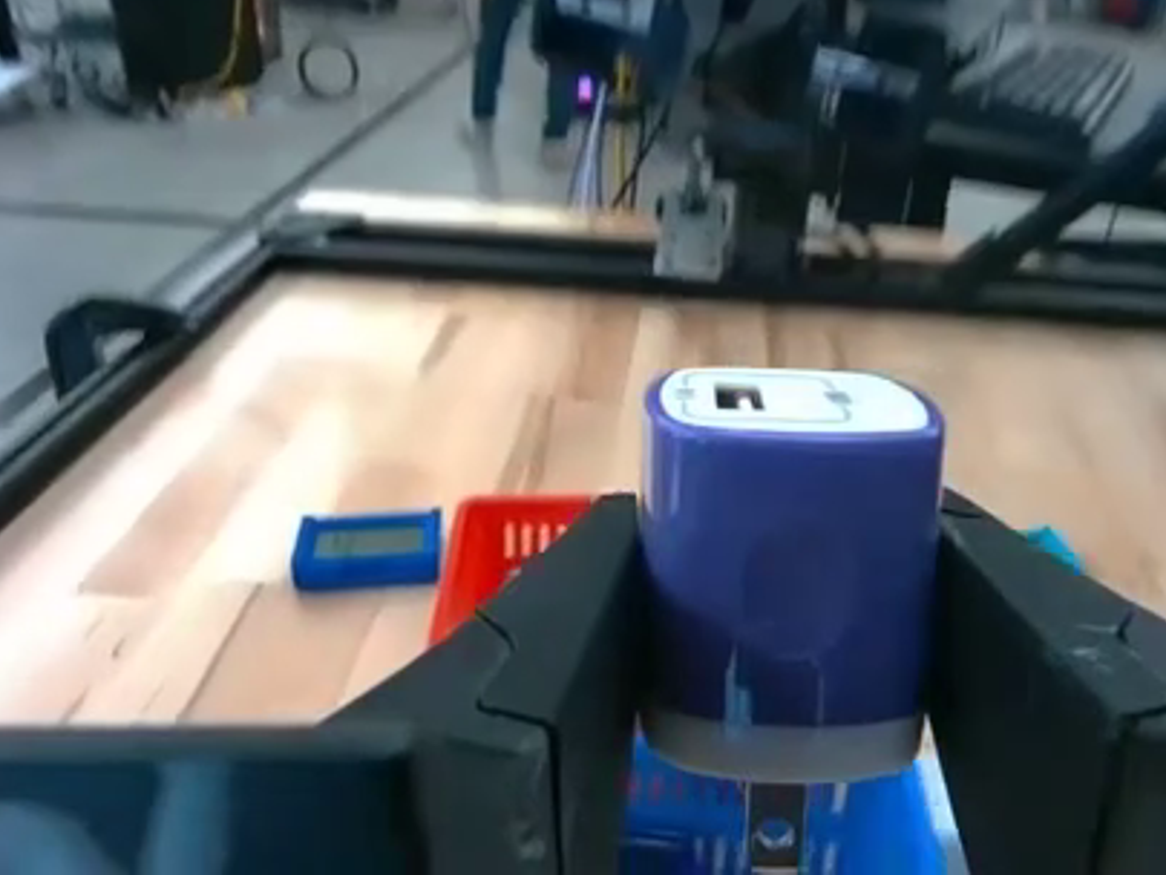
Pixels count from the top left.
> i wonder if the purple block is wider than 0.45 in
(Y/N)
Y
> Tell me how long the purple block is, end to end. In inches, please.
Around 1.5 in long.
